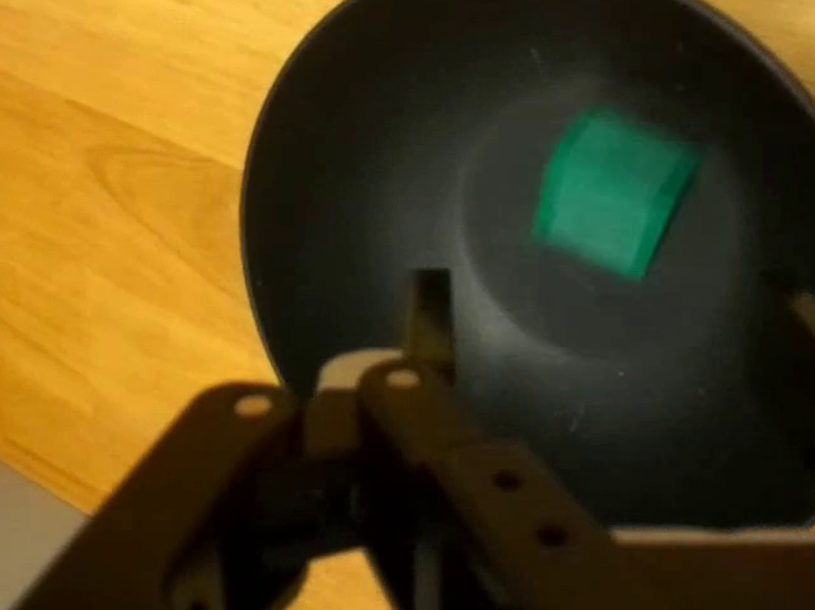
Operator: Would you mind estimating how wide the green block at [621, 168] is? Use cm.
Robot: Approximately 3.7cm.
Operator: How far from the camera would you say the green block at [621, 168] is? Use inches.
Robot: Approximately 10.3in.
